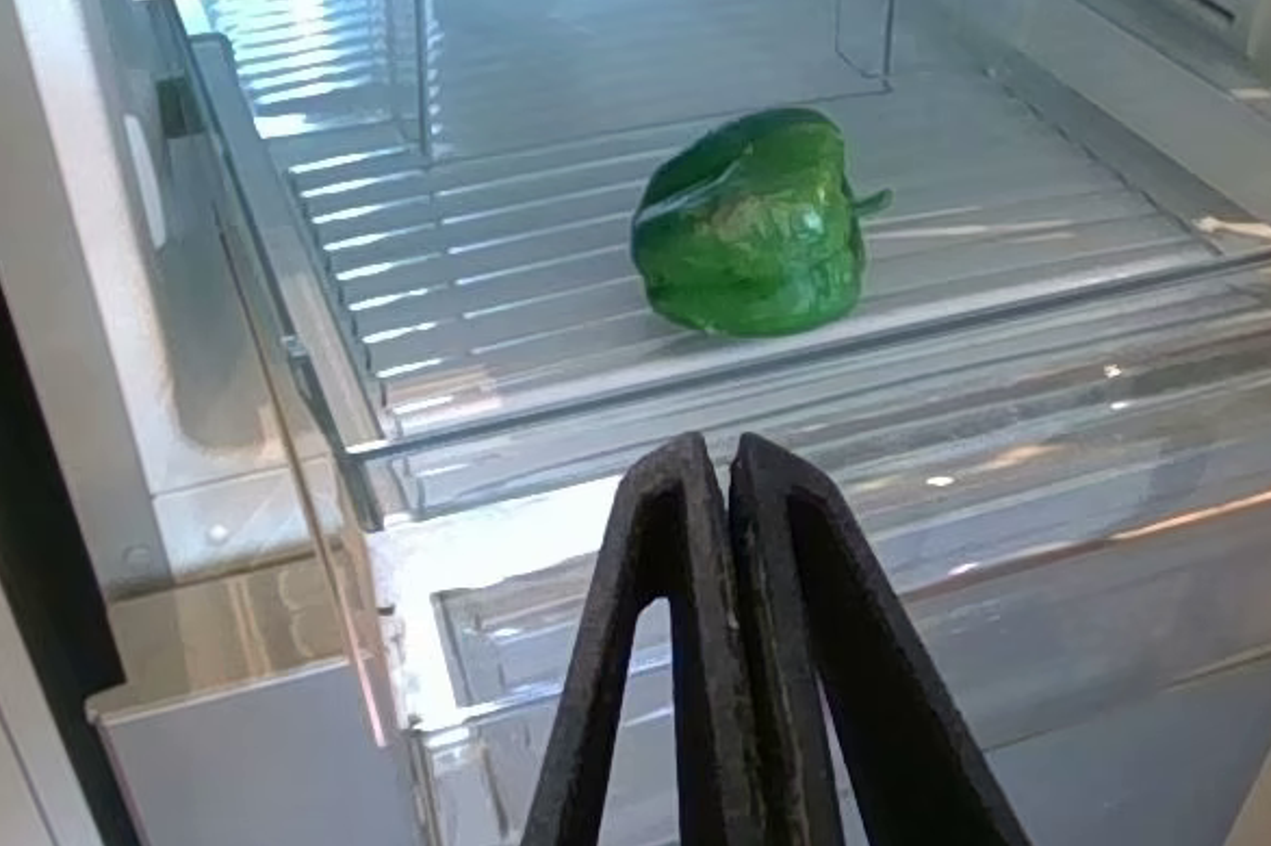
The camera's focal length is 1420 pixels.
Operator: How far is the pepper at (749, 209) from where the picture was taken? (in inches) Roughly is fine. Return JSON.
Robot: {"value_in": 20}
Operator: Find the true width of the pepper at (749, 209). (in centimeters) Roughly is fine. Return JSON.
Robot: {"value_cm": 8}
